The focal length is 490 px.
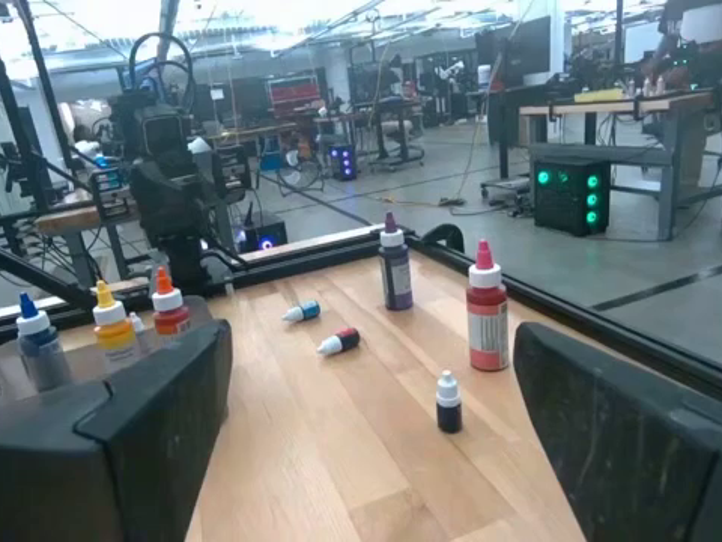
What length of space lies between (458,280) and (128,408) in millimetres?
625

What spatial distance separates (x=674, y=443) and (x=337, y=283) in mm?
656

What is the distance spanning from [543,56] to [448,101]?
1.576m

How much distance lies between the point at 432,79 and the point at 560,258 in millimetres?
2517

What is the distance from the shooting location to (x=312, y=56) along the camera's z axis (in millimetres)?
4411

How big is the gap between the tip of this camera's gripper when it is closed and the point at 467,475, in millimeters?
267

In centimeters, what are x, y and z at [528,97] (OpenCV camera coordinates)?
(114.1, -119.0, 340.0)

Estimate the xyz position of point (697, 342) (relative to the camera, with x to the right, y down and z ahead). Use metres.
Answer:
(1.271, 0.271, 1.922)

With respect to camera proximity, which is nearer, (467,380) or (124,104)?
(467,380)

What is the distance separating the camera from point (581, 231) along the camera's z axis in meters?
3.214

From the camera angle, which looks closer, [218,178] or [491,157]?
[218,178]

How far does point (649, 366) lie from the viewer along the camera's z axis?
427mm

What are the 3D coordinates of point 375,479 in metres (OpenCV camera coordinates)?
(0.009, 0.146, 0.342)

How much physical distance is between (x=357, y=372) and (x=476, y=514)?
0.195 m

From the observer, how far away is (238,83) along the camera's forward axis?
167.53 inches

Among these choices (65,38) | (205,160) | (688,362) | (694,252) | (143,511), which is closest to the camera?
(143,511)

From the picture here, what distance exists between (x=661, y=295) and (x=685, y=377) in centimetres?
220.9

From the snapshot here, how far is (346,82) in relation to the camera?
4.564 metres

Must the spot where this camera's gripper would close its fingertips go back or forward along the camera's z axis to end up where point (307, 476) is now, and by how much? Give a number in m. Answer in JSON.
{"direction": "forward", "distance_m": 0.242}

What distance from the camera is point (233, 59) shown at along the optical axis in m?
4.187

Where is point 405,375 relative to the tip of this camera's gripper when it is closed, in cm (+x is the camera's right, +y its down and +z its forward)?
(3.8, 8.0, 35.3)

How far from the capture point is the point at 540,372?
0.322 ft

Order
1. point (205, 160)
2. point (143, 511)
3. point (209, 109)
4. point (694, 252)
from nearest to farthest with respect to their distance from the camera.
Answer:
point (143, 511) < point (205, 160) < point (694, 252) < point (209, 109)

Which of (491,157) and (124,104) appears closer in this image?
(124,104)

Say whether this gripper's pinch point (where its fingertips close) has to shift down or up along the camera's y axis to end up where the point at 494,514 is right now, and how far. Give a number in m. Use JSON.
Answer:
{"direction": "down", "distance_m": 0.132}

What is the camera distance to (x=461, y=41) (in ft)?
15.154

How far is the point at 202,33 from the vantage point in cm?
402.7
